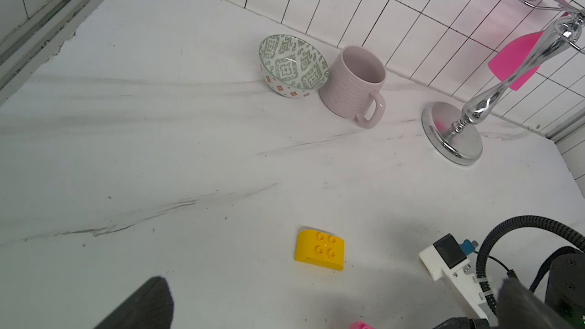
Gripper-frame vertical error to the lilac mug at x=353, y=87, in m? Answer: For the arm to point straight at the lilac mug at x=353, y=87, its up/down shift in the end effector's frame is 0.092 metres down.
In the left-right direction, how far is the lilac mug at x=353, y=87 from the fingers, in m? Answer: Taken left-right from the claw, the lilac mug at x=353, y=87 is located 0.028 metres to the right.
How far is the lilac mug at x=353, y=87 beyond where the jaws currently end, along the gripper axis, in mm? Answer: Measured along the approach axis, the fingertips are short of the lilac mug at x=353, y=87 by 402 millimetres.
